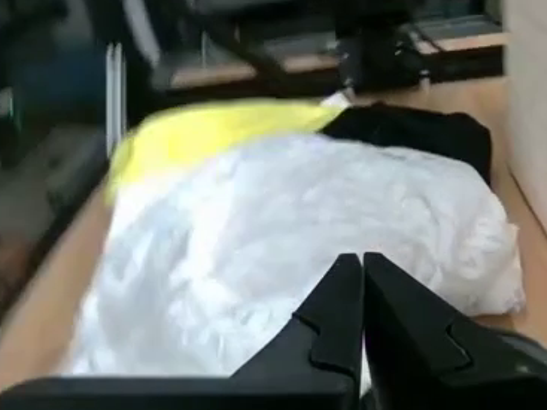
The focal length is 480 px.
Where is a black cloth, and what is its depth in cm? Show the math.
Location: (446, 134)
Opposite edges: (346, 109), (491, 153)
Size in pixels = √((491 − 346)² + (153 − 109)²) = 152 px
Actual size ≈ 15.2 cm
Depth = focal length × actual size / size in pixels = 480 × 15.2 / 152 = 48.0 cm
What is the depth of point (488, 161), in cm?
46.4
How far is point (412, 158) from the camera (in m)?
0.432
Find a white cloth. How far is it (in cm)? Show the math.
Location: (233, 231)
Opposite edges: (86, 293), (496, 199)
Size in pixels = √((496 − 86)² + (293 − 199)²) = 421 px
Actual size ≈ 33.0 cm
Depth = focal length × actual size / size in pixels = 480 × 33.0 / 421 = 37.6 cm
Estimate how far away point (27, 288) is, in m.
0.432
